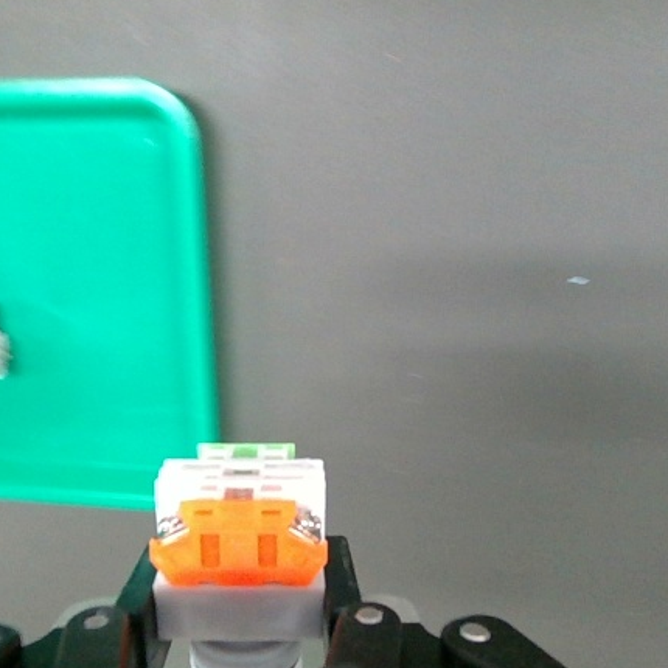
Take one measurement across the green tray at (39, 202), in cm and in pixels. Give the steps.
Real size ~ 33.1 cm
Edges: (10, 81), (38, 501)
Size in the image = sqrt((38 - 10)**2 + (501 - 81)**2) = 421 px
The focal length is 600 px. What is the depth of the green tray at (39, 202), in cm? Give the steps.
Depth = focal length * real size / size in the image = 600 * 33.1 / 421 = 47.2 cm
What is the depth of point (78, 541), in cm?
57.1
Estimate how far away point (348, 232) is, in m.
0.43
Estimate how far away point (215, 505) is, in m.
0.13
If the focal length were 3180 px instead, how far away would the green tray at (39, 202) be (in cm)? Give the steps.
Depth = focal length * real size / size in the image = 3180 * 33.1 / 421 = 250.0 cm
